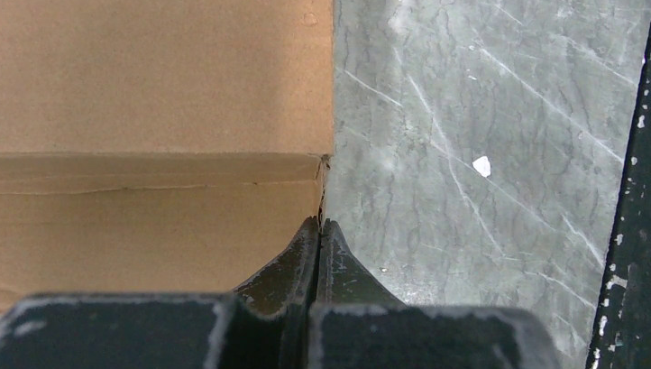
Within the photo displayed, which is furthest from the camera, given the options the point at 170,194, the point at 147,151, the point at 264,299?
the point at 170,194

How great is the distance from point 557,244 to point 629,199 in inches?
1.78

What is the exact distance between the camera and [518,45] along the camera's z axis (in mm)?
191

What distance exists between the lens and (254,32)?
0.392 ft

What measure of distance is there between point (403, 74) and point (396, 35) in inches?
0.77

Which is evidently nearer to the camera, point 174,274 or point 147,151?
point 147,151

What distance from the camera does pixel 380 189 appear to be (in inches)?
7.18

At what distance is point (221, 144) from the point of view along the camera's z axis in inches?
4.61

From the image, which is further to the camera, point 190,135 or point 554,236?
point 554,236

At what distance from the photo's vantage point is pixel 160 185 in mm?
170

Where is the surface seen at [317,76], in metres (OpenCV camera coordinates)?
(-0.002, -0.033, 0.119)

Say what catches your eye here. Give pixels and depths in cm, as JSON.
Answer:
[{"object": "box", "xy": [139, 124], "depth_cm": 11.6}]

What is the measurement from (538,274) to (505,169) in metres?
0.05

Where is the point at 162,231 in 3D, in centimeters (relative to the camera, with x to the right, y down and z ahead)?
(-7.1, 2.1, 17.4)

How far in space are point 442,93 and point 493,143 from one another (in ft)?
0.12

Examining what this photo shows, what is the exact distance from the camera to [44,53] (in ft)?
0.38

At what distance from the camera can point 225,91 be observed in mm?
118

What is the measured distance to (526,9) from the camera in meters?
0.19
